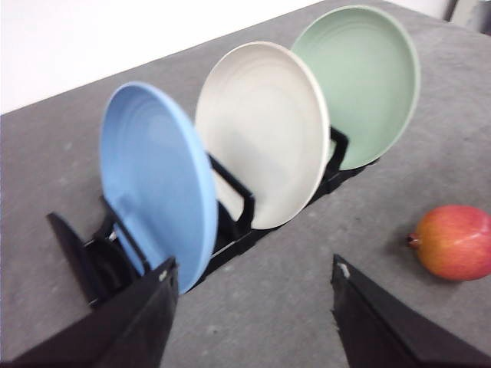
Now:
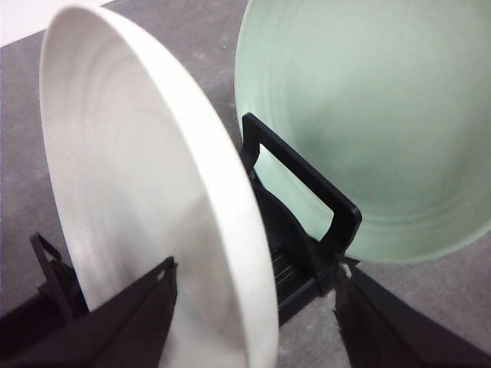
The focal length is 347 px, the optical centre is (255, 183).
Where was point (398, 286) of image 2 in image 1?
[366, 190]
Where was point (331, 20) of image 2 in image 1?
[328, 59]
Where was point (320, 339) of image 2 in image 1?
[329, 211]
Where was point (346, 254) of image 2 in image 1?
[340, 169]
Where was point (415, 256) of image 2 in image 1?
[372, 159]
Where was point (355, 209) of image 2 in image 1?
[345, 137]
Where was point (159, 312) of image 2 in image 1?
on the gripper
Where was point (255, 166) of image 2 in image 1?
hidden
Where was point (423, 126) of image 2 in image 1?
[372, 103]
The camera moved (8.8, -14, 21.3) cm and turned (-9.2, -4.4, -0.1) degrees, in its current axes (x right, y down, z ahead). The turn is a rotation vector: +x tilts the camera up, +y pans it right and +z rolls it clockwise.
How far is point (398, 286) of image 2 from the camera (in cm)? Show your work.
Match in image 1: (366, 190)
Lens distortion: small
With the camera's turn undone = (366, 190) rotated by (9.2, 4.4, 0.1) degrees = (398, 134)
Parallax in y = 134 − 286 = -152 px
Pixels from centre = 134 − 183 = -49 px
Depth = (focal length × move down − pixels from centre × move ahead) / parallax = (347 × (-14) − (-49) × 21.3) / (-152) = (-4858 − (-1043.7)) / (-152) = -3814.3 / (-152) = 25.1 cm
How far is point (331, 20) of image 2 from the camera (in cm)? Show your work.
Match in image 1: (328, 59)
Lens distortion: small
With the camera's turn undone = (328, 59) rotated by (9.2, 4.4, 0.1) degrees = (363, -12)
Parallax in x = 363 − 331 = 32 px
Pixels from centre = 363 − 255 = 108 px
Depth = (focal length × move right − pixels from centre × move ahead) / parallax = (347 × 8.8 − 108 × 21.3) / 32 = (3053.6 − 2300.4) / 32 = 753.2 / 32 = 23.5 cm
